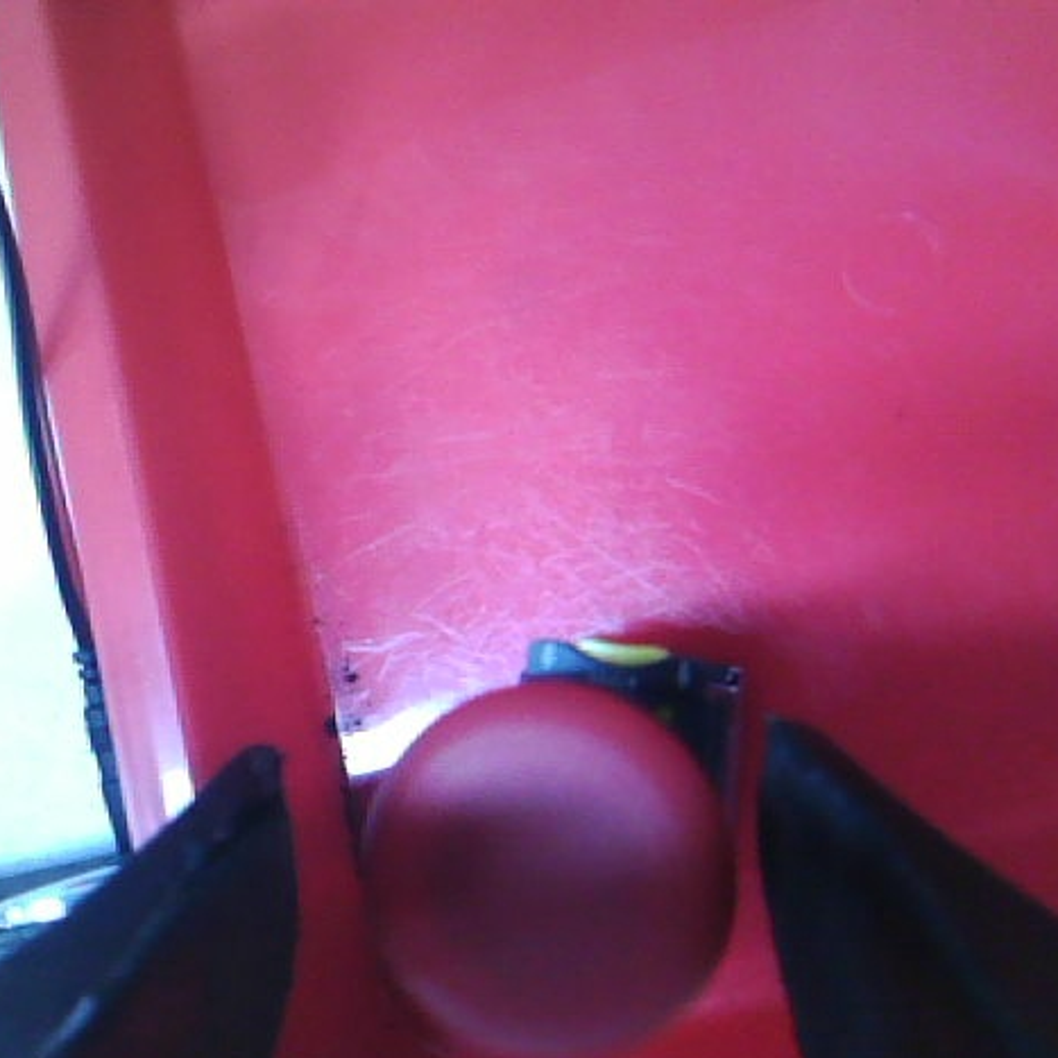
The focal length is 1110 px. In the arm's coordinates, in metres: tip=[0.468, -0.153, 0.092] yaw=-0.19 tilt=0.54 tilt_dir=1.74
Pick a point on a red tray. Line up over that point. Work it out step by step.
Red tray: pixel (796, 340)
Going straight down, the gripper lands at: (542, 823)
Offset right in the picture ≈ 0.031 m
Offset up in the picture ≈ 0.070 m
Picture right, in the arm's axes = (cos(yaw), sin(yaw)) = (cos(-0.19), sin(-0.19)) = (0.982, -0.189)
Picture up, in the arm's axes = (-sin(yaw), cos(yaw)) = (0.189, 0.982)
Move = offset right · picture right + offset up · picture up = 0.031 · (0.982, -0.189) + 0.070 · (0.189, 0.982) = (0.044, 0.063) m
New position = tip + move = (0.468, -0.153) + (0.044, 0.063) = (0.512, -0.090) m
Length of the move = √(0.044² + 0.063²) = 0.077 m
Lined up before moving (within 0.02 m)? 0.077 ≥ 0.02, so no
